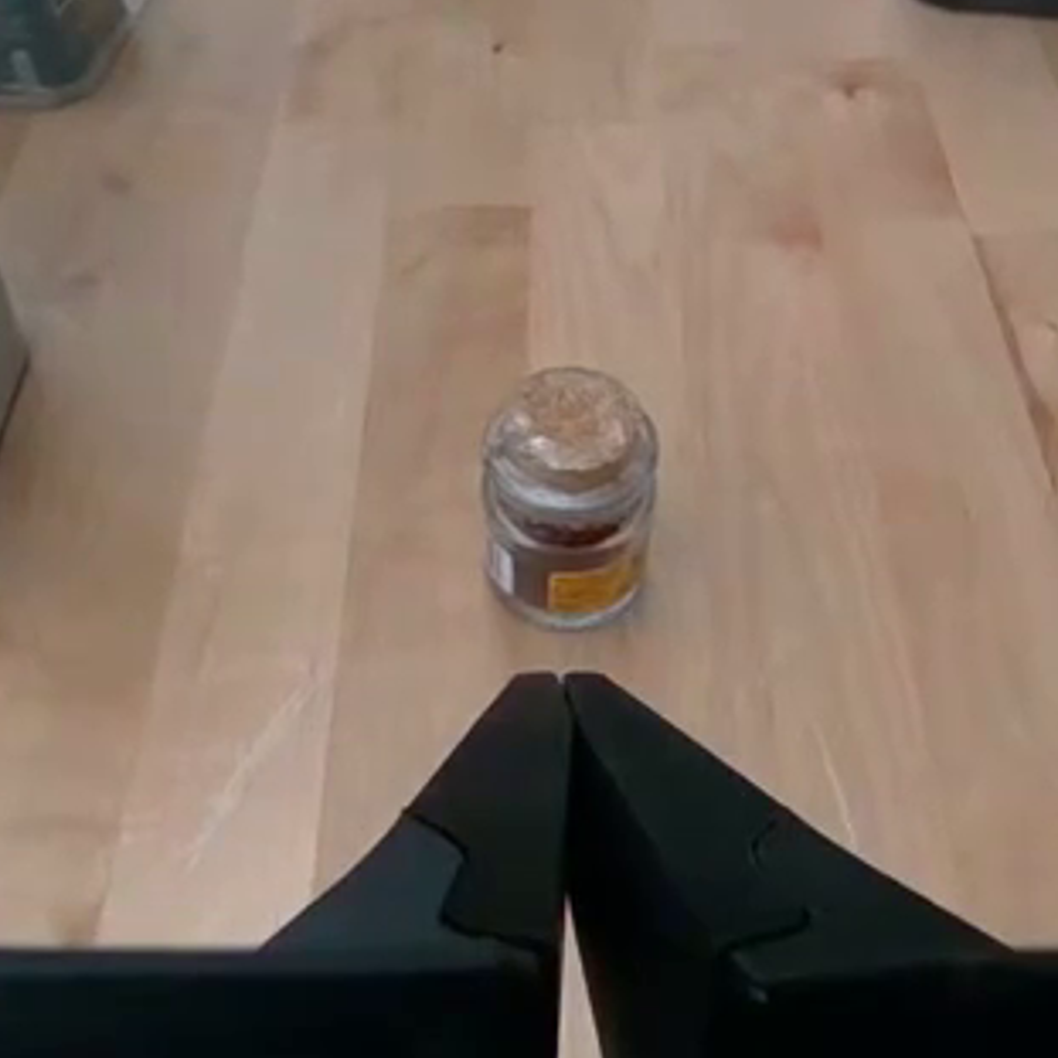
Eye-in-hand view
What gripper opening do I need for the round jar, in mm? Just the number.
38
